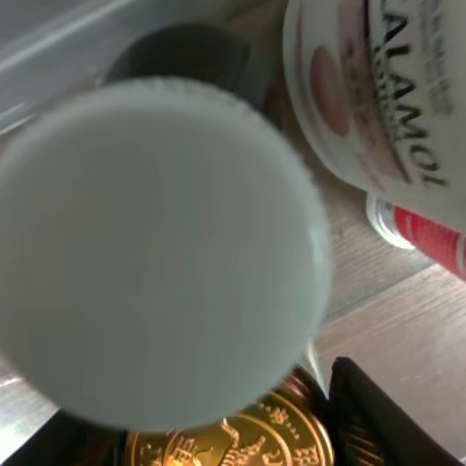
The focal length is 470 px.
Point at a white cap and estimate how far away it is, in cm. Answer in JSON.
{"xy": [199, 238], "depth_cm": 4.2}
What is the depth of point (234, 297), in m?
0.044
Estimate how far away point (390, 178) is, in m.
0.092
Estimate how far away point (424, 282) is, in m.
0.174
